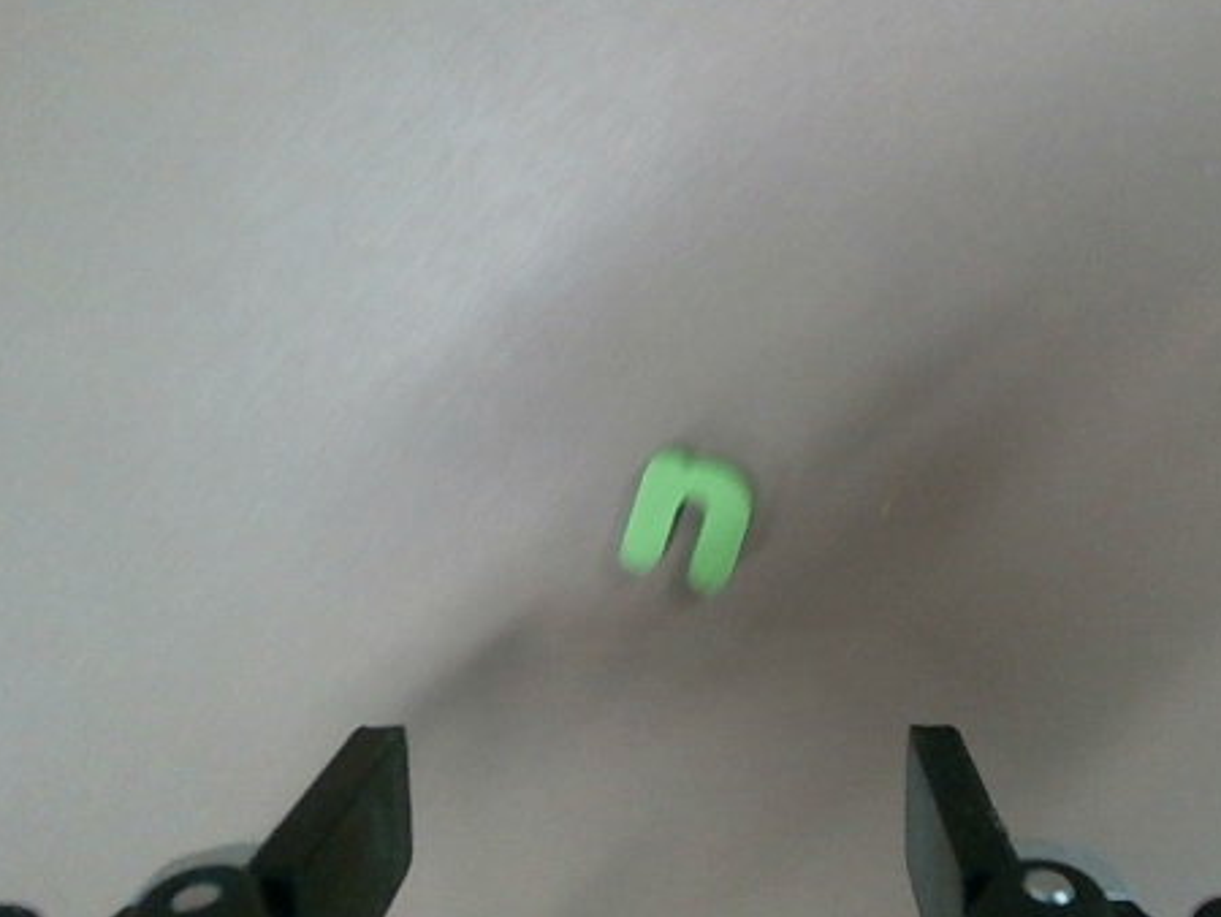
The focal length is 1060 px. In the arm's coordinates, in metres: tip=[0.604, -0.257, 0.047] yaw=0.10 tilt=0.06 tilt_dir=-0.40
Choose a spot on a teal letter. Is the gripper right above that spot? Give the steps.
Teal letter: at (682, 478)
Going straight down, the gripper lands at: (660, 633)
Offset right in the picture ≈ 0.005 m
Offset up in the picture ≈ 0.034 m
Picture right, in the arm's axes = (cos(yaw), sin(yaw)) = (cos(0.10), sin(0.10)) = (0.995, 0.100)
Picture up, in the arm's axes = (-sin(yaw), cos(yaw)) = (-0.100, 0.995)
Move = offset right × picture right + offset up × picture up = 0.005 × (0.995, 0.100) + 0.034 × (-0.100, 0.995) = (0.002, 0.034) m
Target = tip + move = (0.604, -0.257) + (0.002, 0.034) = (0.606, -0.223) m
Length of the move = √(0.002² + 0.034²) = 0.034 m
Lined up (within 0.02 m)? 0.034 ≥ 0.02, so no
